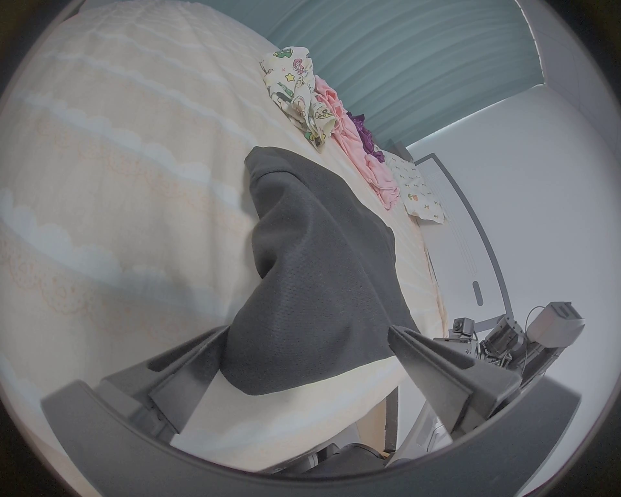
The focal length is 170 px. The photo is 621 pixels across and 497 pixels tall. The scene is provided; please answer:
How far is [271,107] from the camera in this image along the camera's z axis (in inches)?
7.94

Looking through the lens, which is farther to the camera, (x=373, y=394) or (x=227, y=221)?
(x=373, y=394)

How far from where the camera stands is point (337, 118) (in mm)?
303

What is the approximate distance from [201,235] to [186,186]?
0.035 meters

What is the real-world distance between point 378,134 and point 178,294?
6.513ft

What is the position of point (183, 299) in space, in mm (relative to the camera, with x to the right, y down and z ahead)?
(-65, 26, 72)

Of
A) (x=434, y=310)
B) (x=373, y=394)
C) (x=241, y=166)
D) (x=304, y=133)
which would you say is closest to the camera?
(x=241, y=166)

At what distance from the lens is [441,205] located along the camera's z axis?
3.469 feet

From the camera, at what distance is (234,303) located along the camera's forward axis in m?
0.091

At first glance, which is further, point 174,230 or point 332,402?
point 332,402

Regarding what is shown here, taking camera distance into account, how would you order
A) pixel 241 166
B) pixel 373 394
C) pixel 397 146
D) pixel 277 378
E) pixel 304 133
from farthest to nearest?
pixel 397 146 > pixel 304 133 > pixel 373 394 > pixel 241 166 > pixel 277 378

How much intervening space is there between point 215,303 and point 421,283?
2.455 feet

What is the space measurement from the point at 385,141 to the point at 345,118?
5.159 feet

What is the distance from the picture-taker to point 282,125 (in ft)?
0.680

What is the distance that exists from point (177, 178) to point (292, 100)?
9.33 inches

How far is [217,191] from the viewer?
10.6cm

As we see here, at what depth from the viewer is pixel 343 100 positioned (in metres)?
1.146

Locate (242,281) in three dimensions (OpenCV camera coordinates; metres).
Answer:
(-0.042, 0.020, 0.100)

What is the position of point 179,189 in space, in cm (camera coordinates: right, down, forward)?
(-8.2, -3.8, 8.6)

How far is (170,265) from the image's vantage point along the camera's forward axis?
0.072 meters

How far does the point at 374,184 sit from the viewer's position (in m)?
0.442

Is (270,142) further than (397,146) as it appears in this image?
No

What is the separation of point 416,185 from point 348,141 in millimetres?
957
